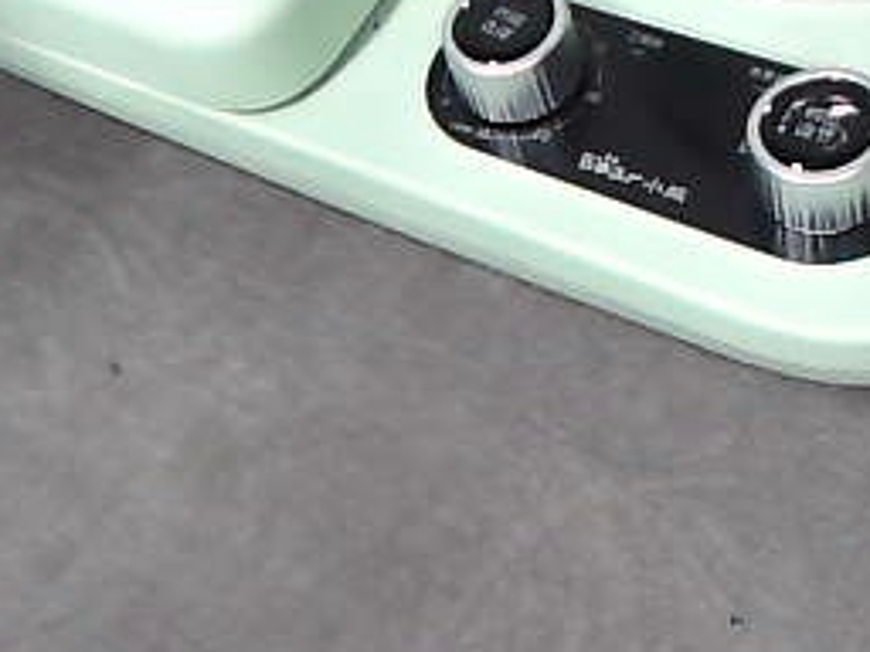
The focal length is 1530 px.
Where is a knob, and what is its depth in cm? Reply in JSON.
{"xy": [518, 59], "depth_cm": 38.0}
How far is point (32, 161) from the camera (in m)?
0.509
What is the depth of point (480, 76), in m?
0.379
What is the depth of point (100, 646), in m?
0.416
